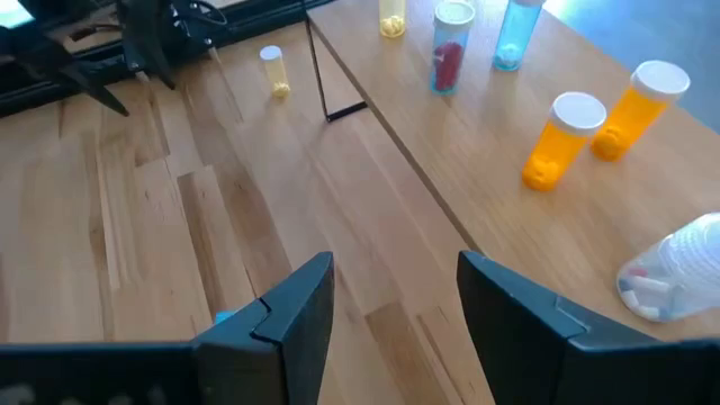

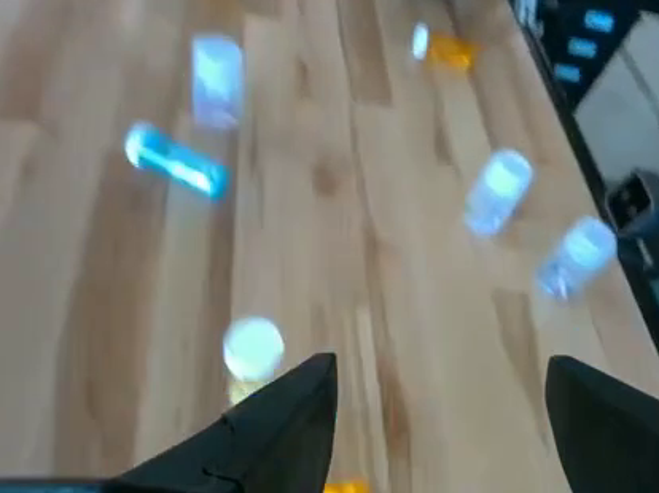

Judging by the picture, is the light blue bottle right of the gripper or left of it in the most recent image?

left

